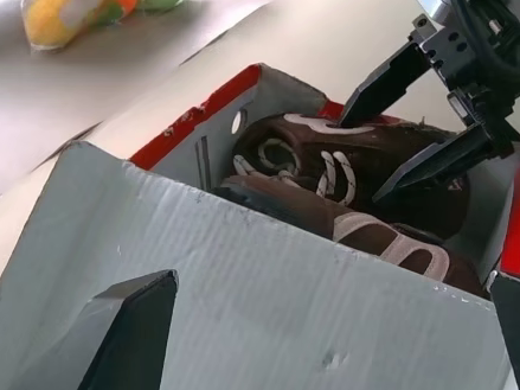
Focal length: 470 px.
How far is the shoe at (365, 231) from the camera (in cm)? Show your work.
Actual size ≈ 11.9 cm
Endpoints: (227, 178), (475, 273)
Size in pixels = √((475 - 227)² + (273 - 178)²) = 266 px
Distance = focal length · actual size / size in pixels = 470 · 11.9 / 266 = 21.0 cm
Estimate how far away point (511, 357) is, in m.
0.096
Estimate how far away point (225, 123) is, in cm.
26.2
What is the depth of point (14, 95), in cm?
37.8
